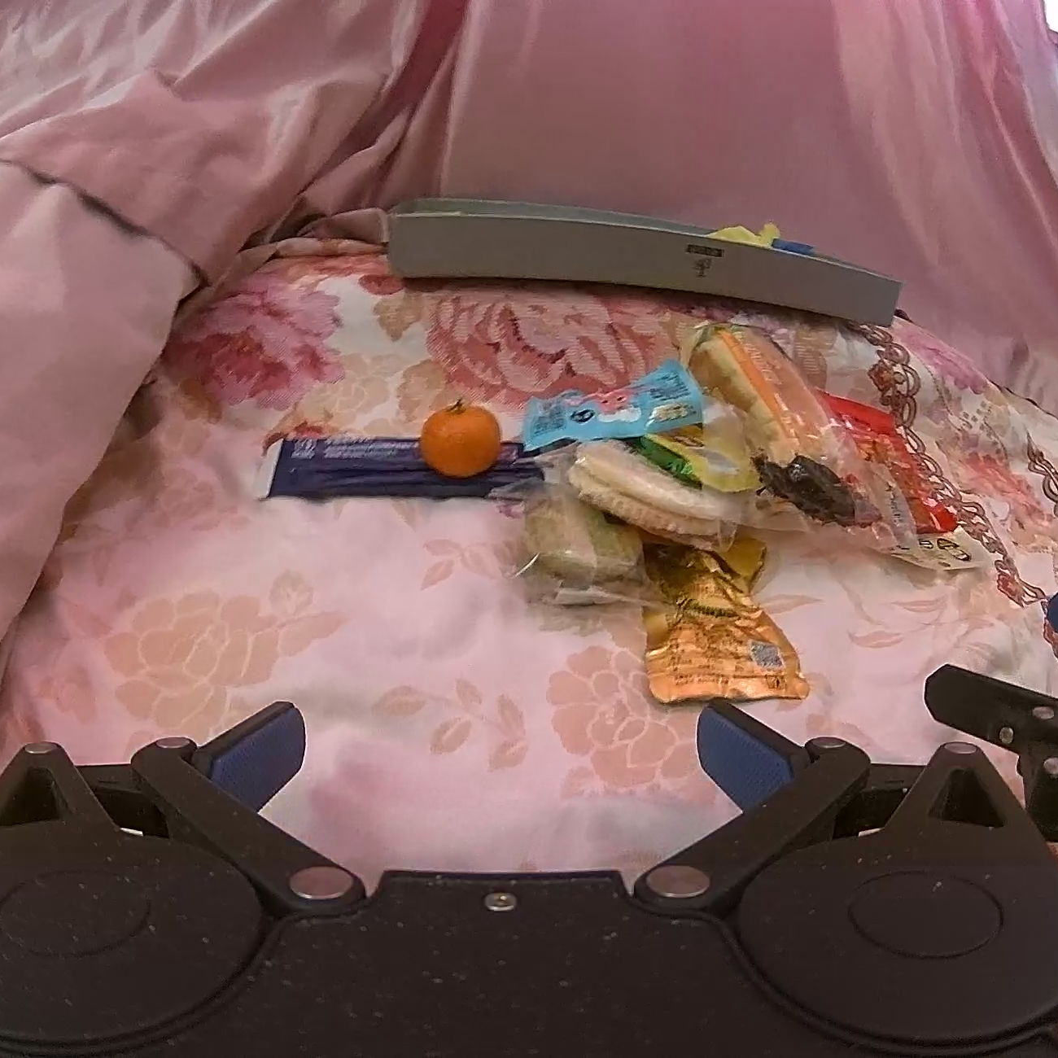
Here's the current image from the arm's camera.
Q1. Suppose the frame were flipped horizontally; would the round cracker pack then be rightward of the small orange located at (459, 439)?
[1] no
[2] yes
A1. 1

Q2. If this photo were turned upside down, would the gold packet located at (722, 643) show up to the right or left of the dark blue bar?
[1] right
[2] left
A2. 2

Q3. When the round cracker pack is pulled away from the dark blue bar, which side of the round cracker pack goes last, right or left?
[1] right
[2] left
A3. 2

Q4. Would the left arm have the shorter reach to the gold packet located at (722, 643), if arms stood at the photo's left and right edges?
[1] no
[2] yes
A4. 1

